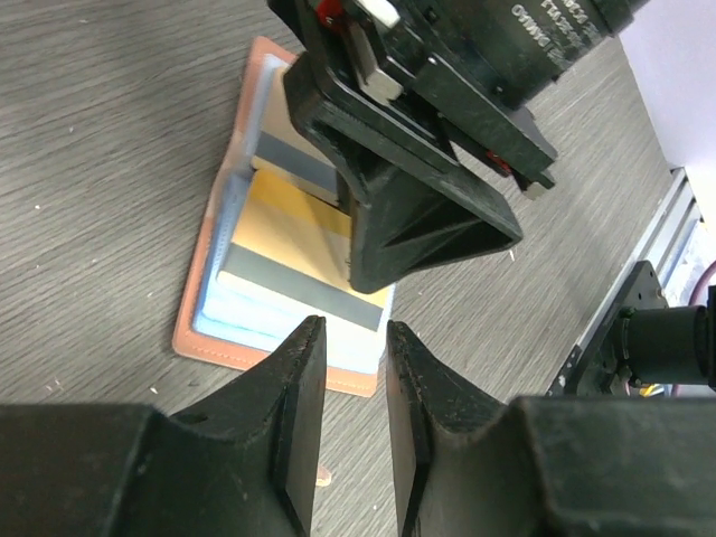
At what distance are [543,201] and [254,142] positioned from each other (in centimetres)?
24.7

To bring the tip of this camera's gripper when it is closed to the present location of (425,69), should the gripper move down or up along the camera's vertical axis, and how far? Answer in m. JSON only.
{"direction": "up", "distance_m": 0.067}

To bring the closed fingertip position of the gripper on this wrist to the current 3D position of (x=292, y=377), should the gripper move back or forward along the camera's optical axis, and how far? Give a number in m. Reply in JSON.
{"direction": "back", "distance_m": 0.053}

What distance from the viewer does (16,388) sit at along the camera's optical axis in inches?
6.25

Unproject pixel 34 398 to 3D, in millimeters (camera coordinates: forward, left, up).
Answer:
(161, 109, -44)

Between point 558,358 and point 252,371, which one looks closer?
point 252,371

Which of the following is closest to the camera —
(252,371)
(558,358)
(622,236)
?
(252,371)

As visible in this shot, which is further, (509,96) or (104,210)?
(104,210)

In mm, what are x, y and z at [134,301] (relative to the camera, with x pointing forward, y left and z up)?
(185, 85, -13)

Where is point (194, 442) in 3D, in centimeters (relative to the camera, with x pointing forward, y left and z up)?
(4.2, 1.4, -1.5)

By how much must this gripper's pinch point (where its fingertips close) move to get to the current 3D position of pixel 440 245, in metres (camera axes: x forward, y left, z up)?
(0.049, -0.035, 0.028)

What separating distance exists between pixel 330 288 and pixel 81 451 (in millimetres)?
197

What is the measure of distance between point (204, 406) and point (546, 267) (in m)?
0.335

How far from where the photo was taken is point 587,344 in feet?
1.276

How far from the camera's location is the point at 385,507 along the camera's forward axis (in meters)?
0.242

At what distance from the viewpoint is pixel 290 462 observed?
7.2 cm

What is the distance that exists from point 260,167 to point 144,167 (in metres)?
0.050

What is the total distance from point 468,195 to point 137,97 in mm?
141

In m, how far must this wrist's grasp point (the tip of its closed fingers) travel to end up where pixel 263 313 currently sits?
0.069

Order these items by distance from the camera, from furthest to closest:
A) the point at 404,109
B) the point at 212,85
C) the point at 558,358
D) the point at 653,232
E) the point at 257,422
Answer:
1. the point at 653,232
2. the point at 558,358
3. the point at 212,85
4. the point at 404,109
5. the point at 257,422

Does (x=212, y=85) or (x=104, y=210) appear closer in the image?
(x=104, y=210)

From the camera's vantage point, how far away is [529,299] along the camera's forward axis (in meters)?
0.348

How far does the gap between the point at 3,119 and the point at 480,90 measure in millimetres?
161

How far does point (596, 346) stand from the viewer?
1.256 feet

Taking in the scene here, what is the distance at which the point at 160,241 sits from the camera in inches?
7.66

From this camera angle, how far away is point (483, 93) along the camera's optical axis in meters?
0.130

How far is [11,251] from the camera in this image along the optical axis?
164 mm
